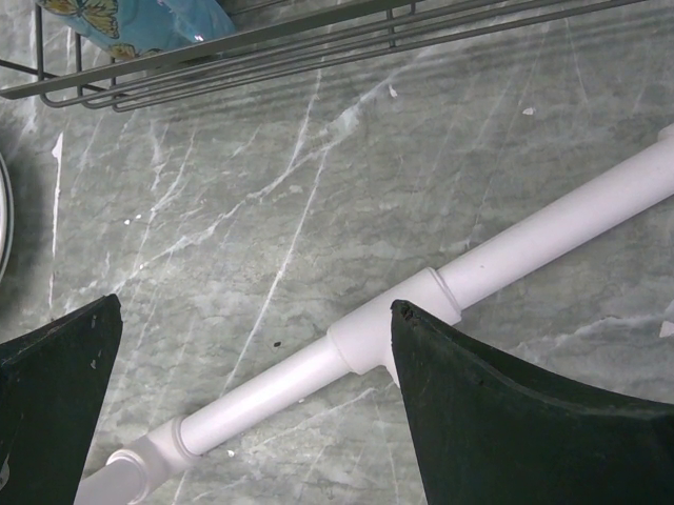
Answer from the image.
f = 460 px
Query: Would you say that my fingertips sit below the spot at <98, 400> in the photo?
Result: no
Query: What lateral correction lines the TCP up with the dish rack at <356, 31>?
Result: 6.0 cm right
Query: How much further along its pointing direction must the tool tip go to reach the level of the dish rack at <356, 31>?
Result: 21.2 cm
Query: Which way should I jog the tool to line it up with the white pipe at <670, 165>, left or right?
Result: right
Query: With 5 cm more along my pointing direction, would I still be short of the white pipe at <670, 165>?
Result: yes
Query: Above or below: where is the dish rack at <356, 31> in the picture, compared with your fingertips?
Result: above
